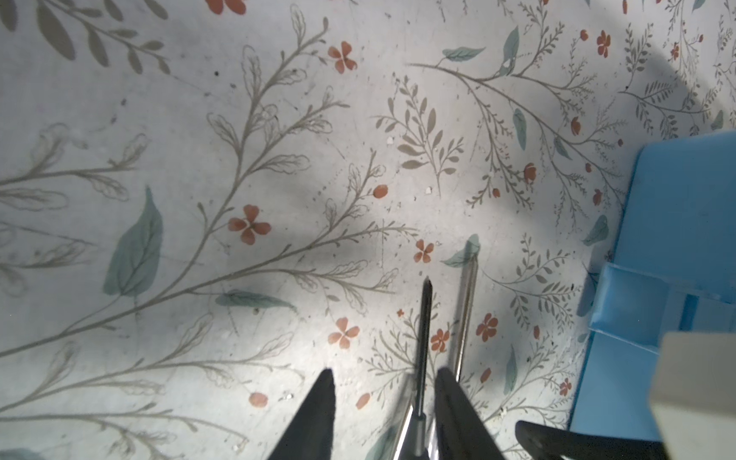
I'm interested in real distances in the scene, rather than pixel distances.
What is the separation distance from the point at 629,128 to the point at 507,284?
0.164m

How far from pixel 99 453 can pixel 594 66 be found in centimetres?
31.8

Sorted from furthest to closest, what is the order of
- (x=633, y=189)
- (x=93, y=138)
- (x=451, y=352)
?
1. (x=633, y=189)
2. (x=451, y=352)
3. (x=93, y=138)

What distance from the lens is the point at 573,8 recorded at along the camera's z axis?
6.79 inches

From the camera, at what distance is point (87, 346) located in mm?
101

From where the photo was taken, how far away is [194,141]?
0.345 feet

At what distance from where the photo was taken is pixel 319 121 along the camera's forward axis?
0.121 m

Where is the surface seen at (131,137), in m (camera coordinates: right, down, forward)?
(-0.078, -0.029, 0.099)

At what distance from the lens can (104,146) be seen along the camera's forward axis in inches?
3.79

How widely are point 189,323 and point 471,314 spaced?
14.0cm

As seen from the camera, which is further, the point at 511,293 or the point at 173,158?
the point at 511,293

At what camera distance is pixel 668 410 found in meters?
0.066

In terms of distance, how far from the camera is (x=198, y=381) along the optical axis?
0.379ft

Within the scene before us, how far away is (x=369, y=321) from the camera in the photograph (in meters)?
0.142

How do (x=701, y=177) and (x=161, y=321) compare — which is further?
(x=701, y=177)

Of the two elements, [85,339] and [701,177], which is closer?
[85,339]

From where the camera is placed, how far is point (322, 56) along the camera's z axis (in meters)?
0.118

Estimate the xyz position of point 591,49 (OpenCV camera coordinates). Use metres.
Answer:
(0.153, -0.116, 0.184)

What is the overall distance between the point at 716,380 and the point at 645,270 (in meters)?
0.181

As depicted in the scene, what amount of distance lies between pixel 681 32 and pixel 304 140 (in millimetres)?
339

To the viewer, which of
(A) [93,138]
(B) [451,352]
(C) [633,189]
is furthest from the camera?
(C) [633,189]

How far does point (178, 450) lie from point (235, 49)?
143 millimetres

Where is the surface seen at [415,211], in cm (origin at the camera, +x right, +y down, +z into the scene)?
(2.5, -0.9, 14.5)
